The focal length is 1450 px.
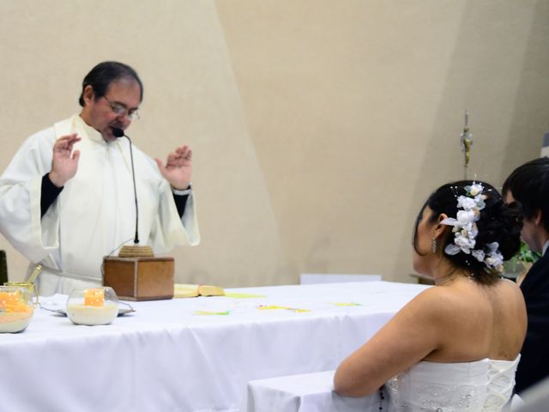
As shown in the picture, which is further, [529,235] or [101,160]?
[101,160]

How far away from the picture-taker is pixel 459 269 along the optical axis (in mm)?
4187

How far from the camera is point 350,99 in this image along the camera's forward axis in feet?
46.4

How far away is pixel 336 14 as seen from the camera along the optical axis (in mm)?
13977

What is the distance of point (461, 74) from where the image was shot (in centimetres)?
1462

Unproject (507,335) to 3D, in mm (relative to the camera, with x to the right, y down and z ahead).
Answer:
(670, 371, 4176)

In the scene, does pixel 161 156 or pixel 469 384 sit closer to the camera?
pixel 469 384

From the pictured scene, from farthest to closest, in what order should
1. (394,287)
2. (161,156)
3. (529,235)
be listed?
(161,156)
(394,287)
(529,235)

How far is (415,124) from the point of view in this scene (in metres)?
14.5

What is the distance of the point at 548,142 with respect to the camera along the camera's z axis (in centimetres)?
1312

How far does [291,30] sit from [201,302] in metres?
7.93

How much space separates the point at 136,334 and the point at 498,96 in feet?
35.2

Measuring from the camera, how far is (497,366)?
4.12m

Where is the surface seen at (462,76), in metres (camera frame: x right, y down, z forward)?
(1.90, -1.30, 14.62)

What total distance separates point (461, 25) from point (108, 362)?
35.0 feet

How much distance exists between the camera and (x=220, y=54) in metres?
13.2

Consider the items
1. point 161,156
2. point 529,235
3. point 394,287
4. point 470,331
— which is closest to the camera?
point 470,331

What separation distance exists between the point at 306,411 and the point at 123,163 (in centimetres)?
452

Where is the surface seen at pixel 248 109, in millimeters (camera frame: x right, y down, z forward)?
(-244, -901, 13562)

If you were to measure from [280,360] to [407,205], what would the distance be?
9.32 metres

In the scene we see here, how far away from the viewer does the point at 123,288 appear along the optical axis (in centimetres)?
606

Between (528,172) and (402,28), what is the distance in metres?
9.17

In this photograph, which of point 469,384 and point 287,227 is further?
point 287,227
